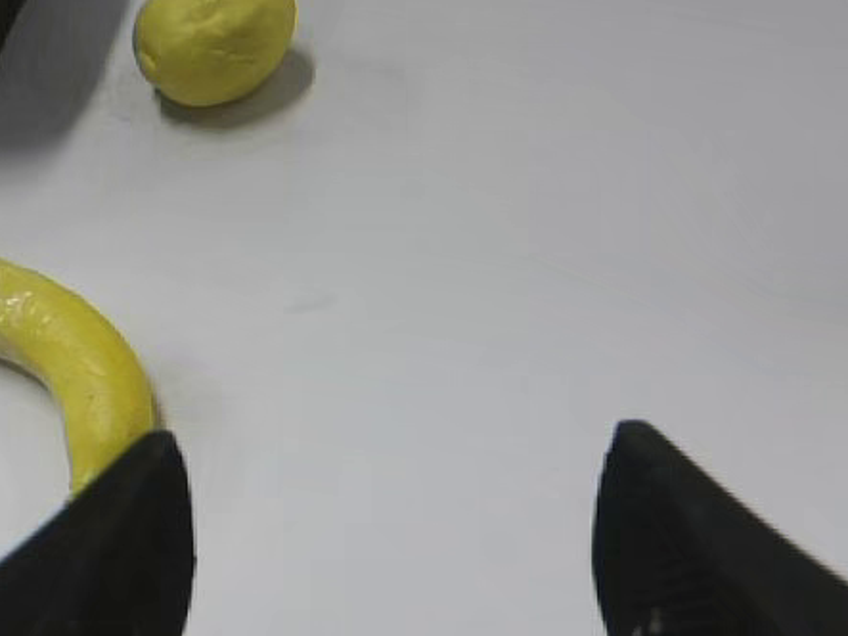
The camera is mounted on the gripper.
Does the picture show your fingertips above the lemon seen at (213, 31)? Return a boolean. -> False.
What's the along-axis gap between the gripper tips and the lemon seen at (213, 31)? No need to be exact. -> 0.39 m.
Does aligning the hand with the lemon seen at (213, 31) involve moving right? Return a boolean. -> False
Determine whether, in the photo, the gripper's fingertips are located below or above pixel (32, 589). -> Above.
